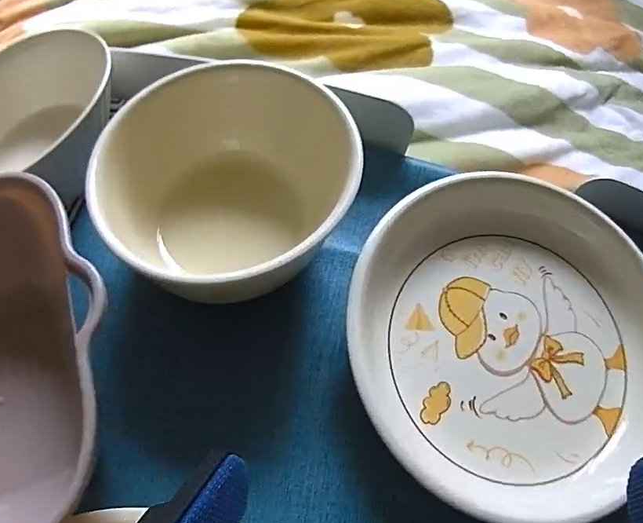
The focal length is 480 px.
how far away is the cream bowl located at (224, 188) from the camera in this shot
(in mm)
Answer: 239 mm.
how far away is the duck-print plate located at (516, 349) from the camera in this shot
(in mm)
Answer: 217 mm.
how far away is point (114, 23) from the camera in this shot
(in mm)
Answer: 576 mm.
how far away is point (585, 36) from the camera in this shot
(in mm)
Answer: 669 mm.
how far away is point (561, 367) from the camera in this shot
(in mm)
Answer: 214 mm.
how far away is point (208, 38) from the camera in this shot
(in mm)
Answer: 574 mm.
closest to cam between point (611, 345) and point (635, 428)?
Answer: Point (635, 428).
